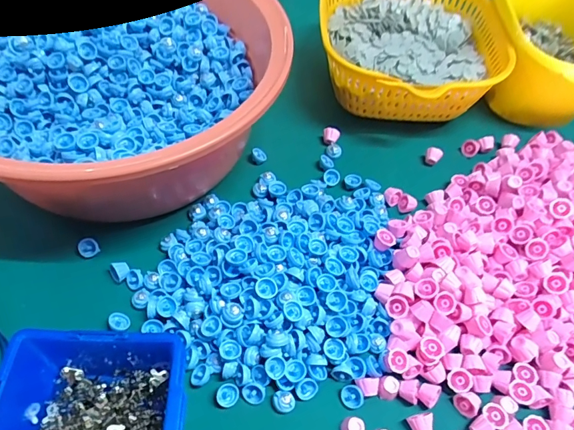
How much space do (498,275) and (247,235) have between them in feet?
0.821

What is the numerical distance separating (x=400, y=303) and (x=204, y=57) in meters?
0.353

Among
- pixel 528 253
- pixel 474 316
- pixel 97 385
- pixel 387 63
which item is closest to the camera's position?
pixel 97 385

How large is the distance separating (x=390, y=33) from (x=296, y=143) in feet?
0.698

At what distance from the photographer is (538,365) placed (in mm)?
376

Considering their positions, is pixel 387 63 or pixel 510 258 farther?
pixel 387 63

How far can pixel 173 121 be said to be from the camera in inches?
18.12

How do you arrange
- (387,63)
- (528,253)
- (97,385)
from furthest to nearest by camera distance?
(387,63)
(528,253)
(97,385)

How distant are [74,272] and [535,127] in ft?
1.924

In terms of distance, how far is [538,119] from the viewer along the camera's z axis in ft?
1.849

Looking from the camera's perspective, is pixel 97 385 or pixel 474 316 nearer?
pixel 97 385

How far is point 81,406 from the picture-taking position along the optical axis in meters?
0.305

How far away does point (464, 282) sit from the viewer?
39.5 cm

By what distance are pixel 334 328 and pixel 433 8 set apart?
1.596 feet

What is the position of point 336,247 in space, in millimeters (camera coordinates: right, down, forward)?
(48, 33, 418)

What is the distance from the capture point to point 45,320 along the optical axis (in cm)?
41.1

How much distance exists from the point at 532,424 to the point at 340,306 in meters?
0.189

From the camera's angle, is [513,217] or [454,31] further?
[454,31]

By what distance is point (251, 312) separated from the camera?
0.365m

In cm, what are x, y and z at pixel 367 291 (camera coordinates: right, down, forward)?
(7.6, 7.3, 40.0)

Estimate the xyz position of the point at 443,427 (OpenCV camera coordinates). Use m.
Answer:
(0.133, 0.181, 0.347)

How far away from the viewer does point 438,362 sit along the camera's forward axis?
36.9 centimetres

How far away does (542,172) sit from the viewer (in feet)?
1.622
